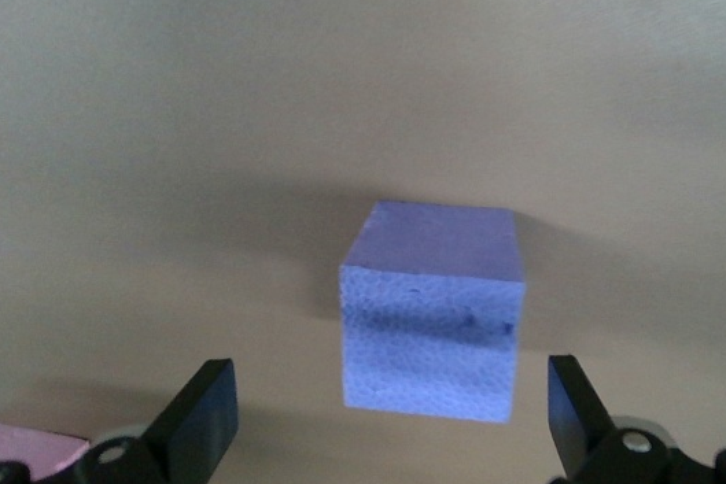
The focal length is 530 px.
(1) Is the light pink block at pixel 29,443 within a radius of 400 millimetres around the gripper fingertips? True or false?
Solution: true
(2) how far do I still have to push forward to be even with the purple block at pixel 431,311
(Unit: mm) Digits only.
Solution: 9
(3) Which way must you shift to be aligned with the purple block at pixel 431,311: left or right?
Solution: right
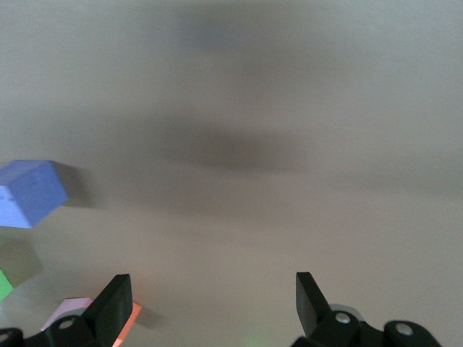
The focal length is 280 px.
(4) Is the purple block at pixel 29,191 within a radius of 640 millimetres around the gripper fingertips? True or false?
Solution: true
